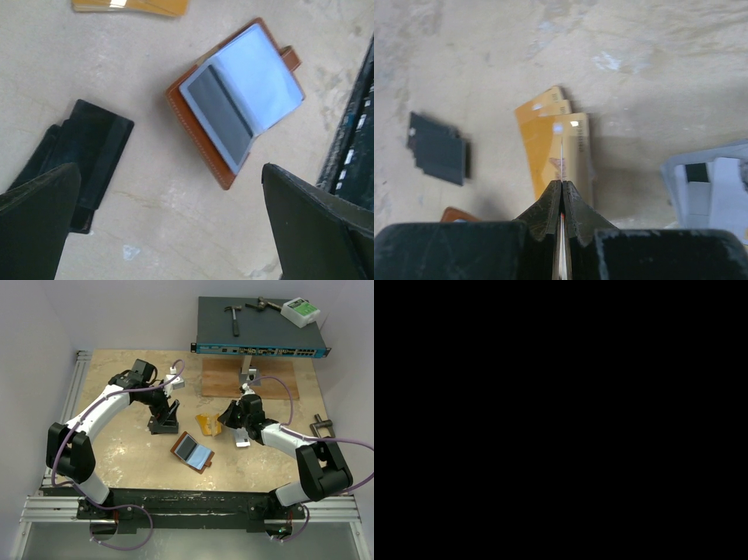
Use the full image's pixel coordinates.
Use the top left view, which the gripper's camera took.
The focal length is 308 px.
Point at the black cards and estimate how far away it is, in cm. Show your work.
Pixel: (92, 149)
Opposite edges: (36, 148), (110, 180)
Size in pixels = sqrt((110 - 36)^2 + (180 - 148)^2) = 81 px
Actual size: about 6.7 cm
Depth = focal length * actual size / size in pixels = 308 * 6.7 / 81 = 25.5 cm
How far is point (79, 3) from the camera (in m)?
0.26
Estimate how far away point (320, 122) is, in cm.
35.6
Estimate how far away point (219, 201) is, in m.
0.32
